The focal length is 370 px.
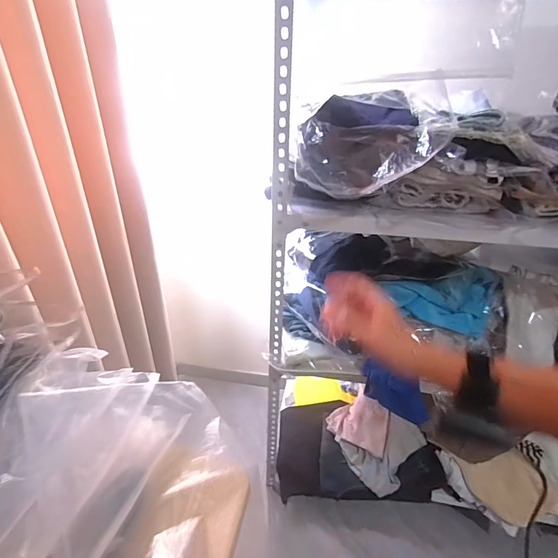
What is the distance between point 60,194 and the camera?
71.6 cm

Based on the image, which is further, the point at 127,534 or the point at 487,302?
the point at 487,302

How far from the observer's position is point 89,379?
46.8cm

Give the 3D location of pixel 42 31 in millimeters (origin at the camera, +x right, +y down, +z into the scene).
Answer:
(-410, -429, 648)

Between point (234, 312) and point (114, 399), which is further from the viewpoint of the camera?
point (234, 312)

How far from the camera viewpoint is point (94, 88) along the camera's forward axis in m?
0.771

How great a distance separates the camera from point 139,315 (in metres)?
1.032

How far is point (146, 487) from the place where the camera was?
476 mm

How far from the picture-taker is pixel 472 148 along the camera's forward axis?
672mm

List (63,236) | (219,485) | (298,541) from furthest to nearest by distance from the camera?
(298,541) > (63,236) > (219,485)

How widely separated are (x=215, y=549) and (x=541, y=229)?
0.692m

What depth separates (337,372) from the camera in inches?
34.83

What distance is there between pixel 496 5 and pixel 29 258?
2.642 feet

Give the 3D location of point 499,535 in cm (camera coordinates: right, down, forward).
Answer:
(68.1, 79.4, 113.0)

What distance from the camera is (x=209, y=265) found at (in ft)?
5.228

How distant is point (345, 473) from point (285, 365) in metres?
0.484

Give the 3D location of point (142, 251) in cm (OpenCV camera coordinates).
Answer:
(-36.7, -7.4, 99.2)

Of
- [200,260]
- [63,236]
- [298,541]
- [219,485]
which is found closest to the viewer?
[219,485]

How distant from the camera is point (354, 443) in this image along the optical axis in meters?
1.149

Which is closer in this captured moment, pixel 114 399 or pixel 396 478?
pixel 114 399

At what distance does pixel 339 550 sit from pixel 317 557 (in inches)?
2.79

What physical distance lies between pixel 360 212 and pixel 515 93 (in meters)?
0.781

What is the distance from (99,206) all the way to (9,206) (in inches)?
8.43
